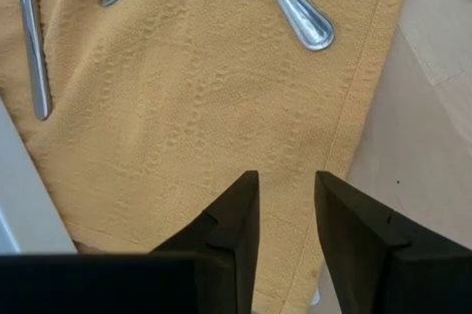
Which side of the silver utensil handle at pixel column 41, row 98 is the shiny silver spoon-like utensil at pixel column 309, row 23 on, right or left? right
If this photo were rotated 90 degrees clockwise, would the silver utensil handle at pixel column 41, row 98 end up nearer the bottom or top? top
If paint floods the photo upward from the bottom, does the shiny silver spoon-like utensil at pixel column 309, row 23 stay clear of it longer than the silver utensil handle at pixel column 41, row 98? yes
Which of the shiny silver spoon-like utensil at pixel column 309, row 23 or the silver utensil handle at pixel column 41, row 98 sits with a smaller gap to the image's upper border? the shiny silver spoon-like utensil
